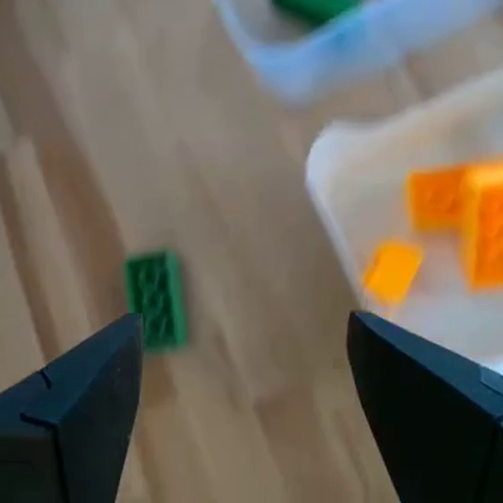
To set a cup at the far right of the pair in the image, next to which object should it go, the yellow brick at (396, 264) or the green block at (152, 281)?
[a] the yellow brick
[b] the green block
a

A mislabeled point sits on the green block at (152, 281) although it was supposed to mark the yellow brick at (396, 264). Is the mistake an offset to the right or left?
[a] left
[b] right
a

